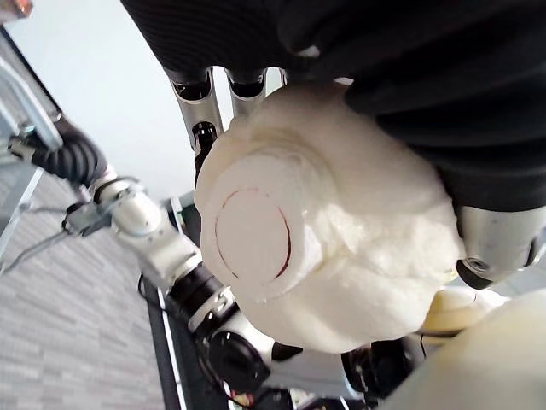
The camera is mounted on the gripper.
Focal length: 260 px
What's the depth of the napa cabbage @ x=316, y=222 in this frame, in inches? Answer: about 3in
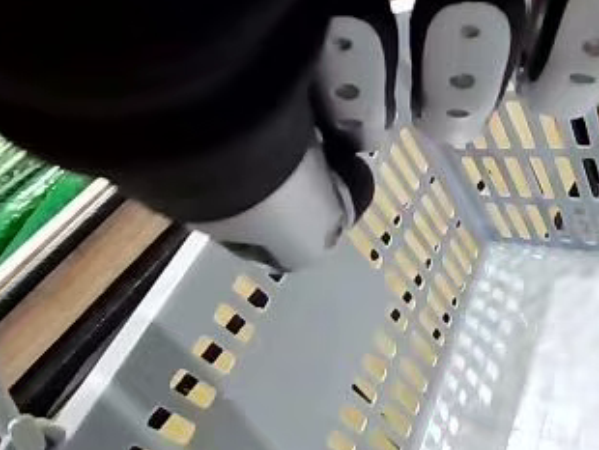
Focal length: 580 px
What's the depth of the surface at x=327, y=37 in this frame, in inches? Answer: about 3in
